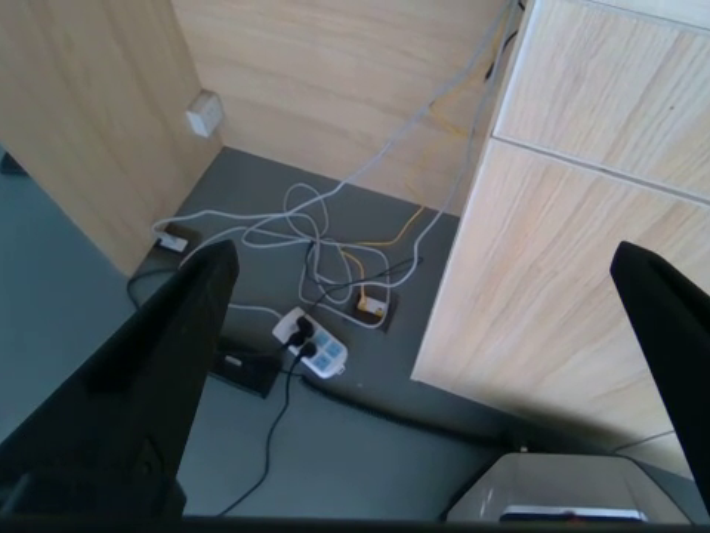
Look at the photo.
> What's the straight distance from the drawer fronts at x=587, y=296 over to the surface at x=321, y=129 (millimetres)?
about 741 mm
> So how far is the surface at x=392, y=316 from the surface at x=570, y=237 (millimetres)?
about 638 mm
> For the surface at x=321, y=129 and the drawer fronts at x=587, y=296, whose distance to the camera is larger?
the surface at x=321, y=129
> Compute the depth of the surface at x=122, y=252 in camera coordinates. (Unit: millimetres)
about 1076 mm
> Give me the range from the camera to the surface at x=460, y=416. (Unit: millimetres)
about 969 mm
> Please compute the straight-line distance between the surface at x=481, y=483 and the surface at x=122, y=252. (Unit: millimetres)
about 844 mm
